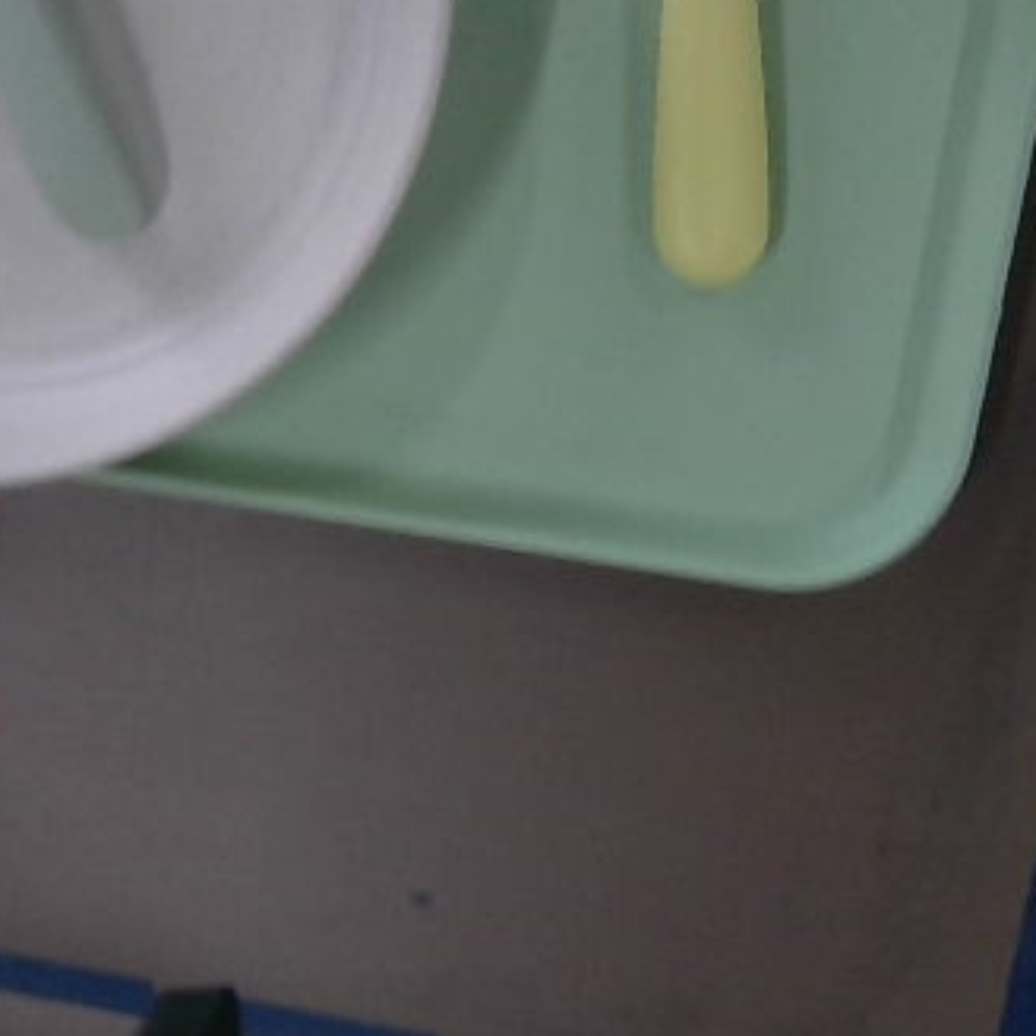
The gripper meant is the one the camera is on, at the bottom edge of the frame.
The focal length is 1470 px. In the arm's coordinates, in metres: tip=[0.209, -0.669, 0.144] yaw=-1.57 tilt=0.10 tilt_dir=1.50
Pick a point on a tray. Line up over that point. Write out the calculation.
Tray: pixel (516, 386)
Spot straight below the gripper: (699, 695)
Offset right in the image ≈ -0.036 m
Offset up in the image ≈ 0.065 m
Image right, in the arm's axes = (cos(yaw), sin(yaw)) = (cos(-1.57), sin(-1.57)) = (0.001, -1.000)
Image up, in the arm's axes = (-sin(yaw), cos(yaw)) = (1.000, 0.001)
Move = offset right × image right + offset up × image up = -0.036 × (0.001, -1.000) + 0.065 × (1.000, 0.001) = (0.065, 0.036) m
Target = tip + move = (0.209, -0.669) + (0.065, 0.036) = (0.274, -0.633) m
Distance to move = √(0.065² + 0.036²) = 0.074 m
Lined up before the move (within 0.02 m)? 0.074 ≥ 0.02, so no
